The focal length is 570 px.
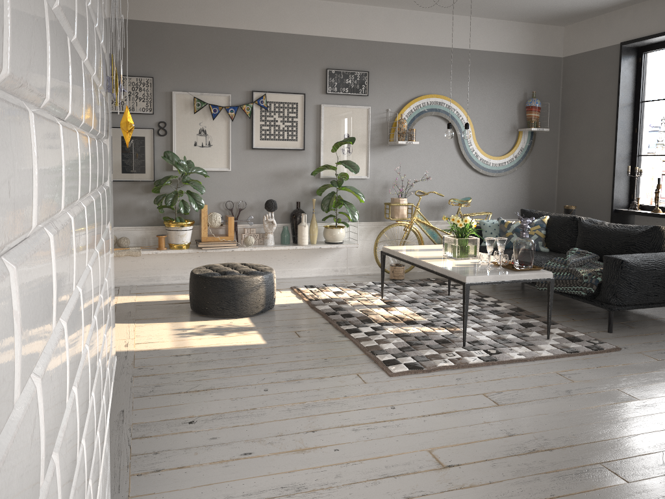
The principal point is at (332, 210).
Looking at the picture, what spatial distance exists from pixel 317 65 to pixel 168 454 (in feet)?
15.1

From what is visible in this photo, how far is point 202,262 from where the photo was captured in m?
6.01

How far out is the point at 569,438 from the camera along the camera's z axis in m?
2.68

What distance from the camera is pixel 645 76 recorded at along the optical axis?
632 cm

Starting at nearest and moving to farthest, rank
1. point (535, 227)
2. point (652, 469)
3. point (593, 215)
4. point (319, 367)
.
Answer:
1. point (652, 469)
2. point (319, 367)
3. point (535, 227)
4. point (593, 215)

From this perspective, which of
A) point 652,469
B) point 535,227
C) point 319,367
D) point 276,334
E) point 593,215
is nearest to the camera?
point 652,469

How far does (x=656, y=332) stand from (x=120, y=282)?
4.81 meters

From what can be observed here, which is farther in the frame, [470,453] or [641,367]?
[641,367]

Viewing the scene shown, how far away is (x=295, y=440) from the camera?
2.62 meters

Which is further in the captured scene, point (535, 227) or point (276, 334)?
point (535, 227)

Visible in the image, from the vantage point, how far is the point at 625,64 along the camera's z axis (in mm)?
6302

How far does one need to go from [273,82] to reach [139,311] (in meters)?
2.74

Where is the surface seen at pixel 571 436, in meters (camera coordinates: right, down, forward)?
(1.13, 1.06, 2.70)

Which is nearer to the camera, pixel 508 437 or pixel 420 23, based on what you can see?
pixel 508 437

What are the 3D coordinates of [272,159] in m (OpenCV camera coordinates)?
(-0.64, -0.54, 6.15)

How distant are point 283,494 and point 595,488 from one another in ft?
4.02

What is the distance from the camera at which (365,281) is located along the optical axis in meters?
6.16

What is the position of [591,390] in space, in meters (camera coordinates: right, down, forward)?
(1.47, 1.02, 3.27)

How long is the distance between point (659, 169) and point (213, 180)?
44033 millimetres

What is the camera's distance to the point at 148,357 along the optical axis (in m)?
3.70

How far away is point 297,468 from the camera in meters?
2.39

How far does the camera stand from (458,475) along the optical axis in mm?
2346

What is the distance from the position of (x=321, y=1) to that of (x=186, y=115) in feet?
6.28
